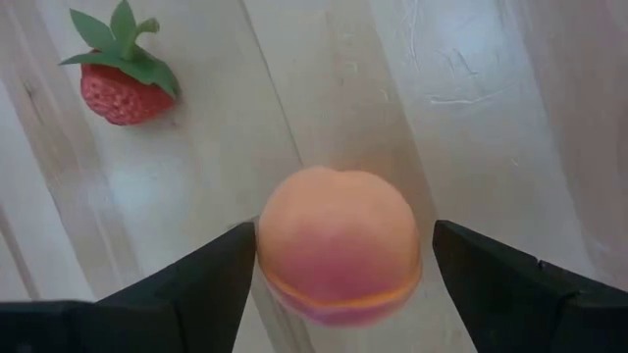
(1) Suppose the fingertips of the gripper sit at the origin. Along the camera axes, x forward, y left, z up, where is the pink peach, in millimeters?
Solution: (-20, 4, 0)
